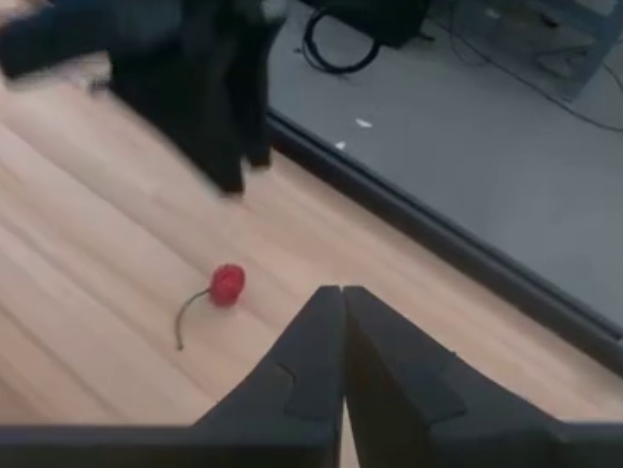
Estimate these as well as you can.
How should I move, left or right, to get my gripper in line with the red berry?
Left
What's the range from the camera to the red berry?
32.5 centimeters
